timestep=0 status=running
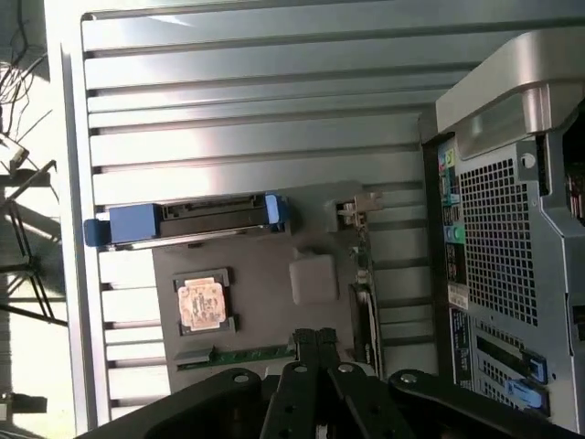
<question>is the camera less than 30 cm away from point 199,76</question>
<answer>no</answer>
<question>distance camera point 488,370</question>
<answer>It's about 32.5 cm away.</answer>
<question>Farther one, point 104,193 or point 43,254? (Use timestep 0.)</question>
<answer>Farther: point 43,254</answer>
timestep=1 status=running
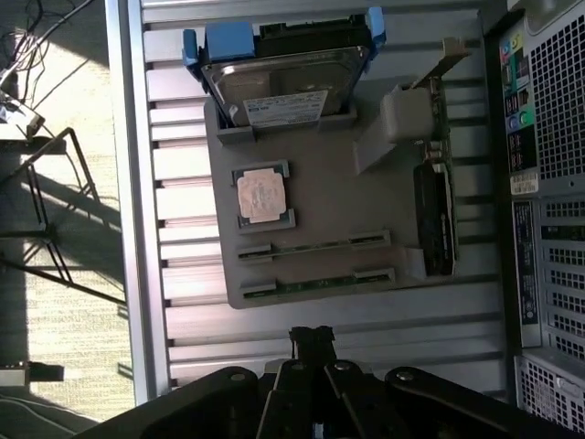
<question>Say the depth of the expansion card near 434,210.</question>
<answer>About 28.9 cm.</answer>
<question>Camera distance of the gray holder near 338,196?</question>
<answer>35.2 cm, roughly.</answer>
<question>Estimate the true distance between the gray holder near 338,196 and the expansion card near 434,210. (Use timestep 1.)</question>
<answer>Best guess: 9.5 cm.</answer>
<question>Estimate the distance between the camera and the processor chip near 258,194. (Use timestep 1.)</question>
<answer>Looks like 33.9 cm.</answer>
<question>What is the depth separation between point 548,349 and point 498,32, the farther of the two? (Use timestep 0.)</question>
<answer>My estimate is 14.5 cm.</answer>
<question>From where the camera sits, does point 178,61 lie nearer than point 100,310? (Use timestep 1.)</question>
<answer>yes</answer>
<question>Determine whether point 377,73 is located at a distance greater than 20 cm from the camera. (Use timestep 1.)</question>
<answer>yes</answer>
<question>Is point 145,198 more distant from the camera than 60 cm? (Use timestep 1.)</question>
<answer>no</answer>
